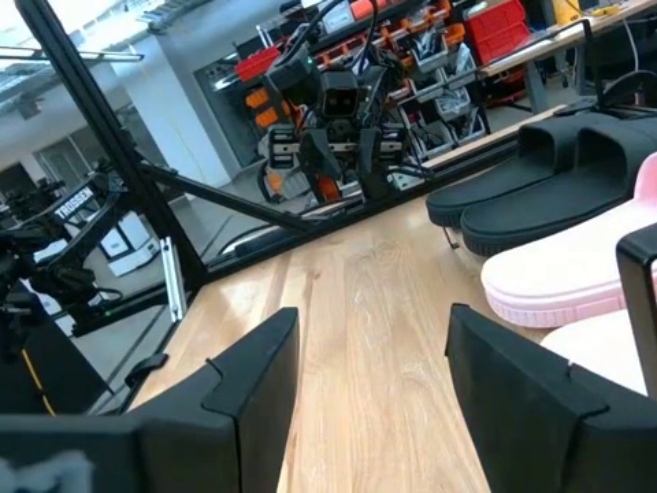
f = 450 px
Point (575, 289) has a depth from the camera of 26.7 cm.
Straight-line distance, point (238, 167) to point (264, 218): 463.9 cm.
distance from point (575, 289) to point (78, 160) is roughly 498.2 cm
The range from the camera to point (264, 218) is 76.4 cm.
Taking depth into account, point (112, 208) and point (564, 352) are 89.6 cm apart.
